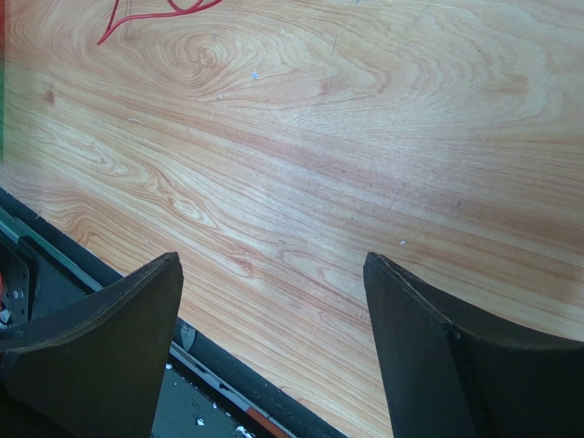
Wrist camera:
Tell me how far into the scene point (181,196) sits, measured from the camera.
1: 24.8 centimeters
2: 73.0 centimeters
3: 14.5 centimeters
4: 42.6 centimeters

1

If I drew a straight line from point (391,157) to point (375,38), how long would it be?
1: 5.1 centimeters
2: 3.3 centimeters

1

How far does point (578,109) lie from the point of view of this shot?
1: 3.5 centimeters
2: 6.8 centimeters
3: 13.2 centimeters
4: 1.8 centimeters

3

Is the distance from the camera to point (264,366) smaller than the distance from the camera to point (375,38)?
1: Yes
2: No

2

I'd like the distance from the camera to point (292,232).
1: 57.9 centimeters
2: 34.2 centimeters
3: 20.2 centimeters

3

